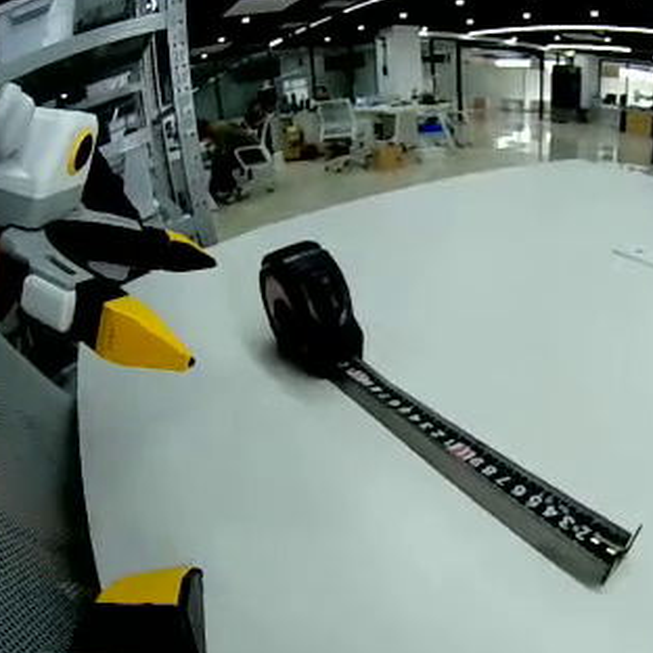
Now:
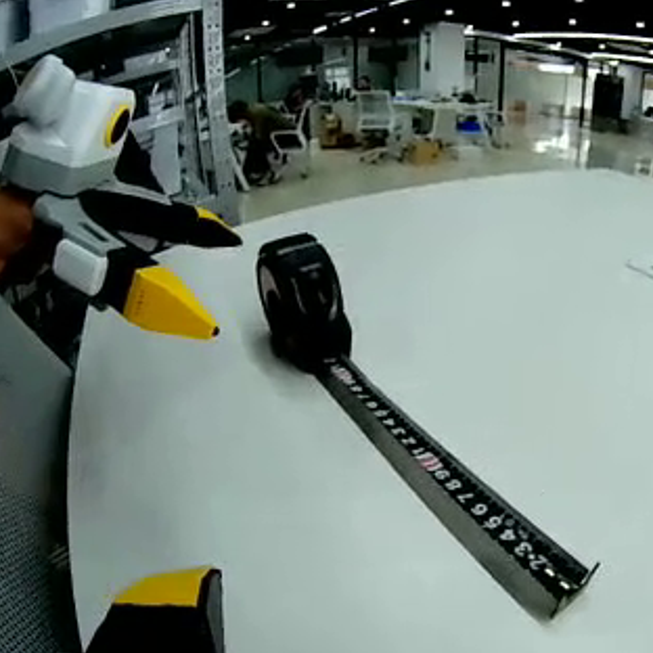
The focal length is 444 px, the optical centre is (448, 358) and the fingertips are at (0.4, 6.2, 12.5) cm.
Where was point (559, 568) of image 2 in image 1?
[603, 535]
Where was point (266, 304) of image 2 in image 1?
[273, 315]
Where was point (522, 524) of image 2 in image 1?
[561, 499]
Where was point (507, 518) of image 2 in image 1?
[547, 495]
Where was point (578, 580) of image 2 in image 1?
[623, 545]
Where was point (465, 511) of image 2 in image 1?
[506, 493]
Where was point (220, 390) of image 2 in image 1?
[235, 401]
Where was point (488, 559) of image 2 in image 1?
[533, 536]
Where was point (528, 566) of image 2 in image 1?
[574, 537]
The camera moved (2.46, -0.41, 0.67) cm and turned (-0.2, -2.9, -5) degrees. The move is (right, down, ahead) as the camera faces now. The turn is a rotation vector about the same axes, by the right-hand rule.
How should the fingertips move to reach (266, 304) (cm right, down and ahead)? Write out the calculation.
Match in image 1: (273, 315)
Lens distortion: small
With the camera's turn undone = (273, 315) rotated by (0.2, 2.9, 5) degrees = (303, 300)
Parallax in x = 303 - 266 = 37 px
Pixels from centre = 303 - 448 = -145 px
Depth = (focal length * move right - pixels from centre * move ahead) / parallax = (444 * 2.46 - (-145) * 0.67) / 37 = (1092.24 - (-97.15)) / 37 = 1189.39 / 37 = 32.1 cm
Right of the camera ≈ -14.0 cm
Down from the camera ≈ -4.2 cm
Offset = (right, down, depth) - fingertips = (-14.0, -4.2, 32.1) - (0.4, 6.2, 12.5) = (-14.4, -10.4, 19.6) cm
Between the fingers? no
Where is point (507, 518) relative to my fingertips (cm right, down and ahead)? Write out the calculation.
Match in image 1: (547, 495)
Lens distortion: small
With the camera's turn undone = (547, 495) rotated by (0.2, 2.9, 5) degrees = (558, 504)
Parallax in x = 558 - 507 = 51 px
Pixels from centre = 558 - 448 = 110 px
Depth = (focal length * move right - pixels from centre * move ahead) / parallax = (444 * 2.46 - 110 * 0.67) / 51 = (1092.24 - 73.7) / 51 = 1018.54 / 51 = 20.0 cm
Right of the camera ≈ 2.8 cm
Down from the camera ≈ 7.6 cm
Offset = (right, down, depth) - fingertips = (2.8, 7.6, 20.0) - (0.4, 6.2, 12.5) = (2.4, 1.4, 7.5) cm
Between the fingers? no
